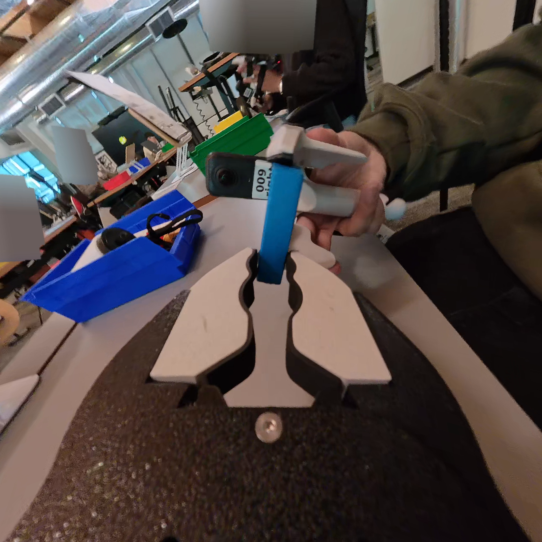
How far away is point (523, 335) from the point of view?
0.566 ft

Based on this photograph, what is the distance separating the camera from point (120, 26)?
4.314 m

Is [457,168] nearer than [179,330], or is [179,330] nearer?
[179,330]

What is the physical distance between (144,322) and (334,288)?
1.195 feet

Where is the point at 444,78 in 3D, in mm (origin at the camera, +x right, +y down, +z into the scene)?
(182, -203, 240)

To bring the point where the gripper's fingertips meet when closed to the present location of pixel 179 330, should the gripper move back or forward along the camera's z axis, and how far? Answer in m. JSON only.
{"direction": "back", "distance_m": 0.067}

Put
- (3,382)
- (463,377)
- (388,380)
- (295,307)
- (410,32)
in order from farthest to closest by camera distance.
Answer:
(410,32)
(3,382)
(463,377)
(295,307)
(388,380)

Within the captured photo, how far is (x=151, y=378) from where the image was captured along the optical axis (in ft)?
0.205

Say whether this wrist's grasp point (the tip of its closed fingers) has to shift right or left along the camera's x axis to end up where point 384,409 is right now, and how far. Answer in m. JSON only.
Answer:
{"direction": "right", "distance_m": 0.028}

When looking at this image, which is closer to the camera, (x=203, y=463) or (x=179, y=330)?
(x=203, y=463)

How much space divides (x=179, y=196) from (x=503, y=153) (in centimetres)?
53.0

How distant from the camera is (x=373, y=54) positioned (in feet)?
12.867

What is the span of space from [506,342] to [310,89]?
1034 millimetres

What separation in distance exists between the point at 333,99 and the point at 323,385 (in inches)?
44.65

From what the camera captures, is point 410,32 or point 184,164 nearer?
point 184,164

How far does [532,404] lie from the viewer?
0.476 ft

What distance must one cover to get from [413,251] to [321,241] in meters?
0.139

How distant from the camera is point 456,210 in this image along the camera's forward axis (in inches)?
11.52

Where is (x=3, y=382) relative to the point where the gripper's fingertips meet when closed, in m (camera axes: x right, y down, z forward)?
(-0.507, 0.223, 0.289)

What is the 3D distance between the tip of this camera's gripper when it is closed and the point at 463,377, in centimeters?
14.8

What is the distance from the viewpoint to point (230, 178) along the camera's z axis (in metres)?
0.243

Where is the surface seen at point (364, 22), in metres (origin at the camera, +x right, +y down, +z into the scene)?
(0.343, -0.917, 0.838)

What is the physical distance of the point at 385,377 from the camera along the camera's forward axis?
63 mm

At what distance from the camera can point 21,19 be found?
12.196 feet

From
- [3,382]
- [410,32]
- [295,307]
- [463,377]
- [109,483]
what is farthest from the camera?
[410,32]

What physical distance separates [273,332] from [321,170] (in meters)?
0.161

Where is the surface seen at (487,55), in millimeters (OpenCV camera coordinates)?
(221, -219, 231)
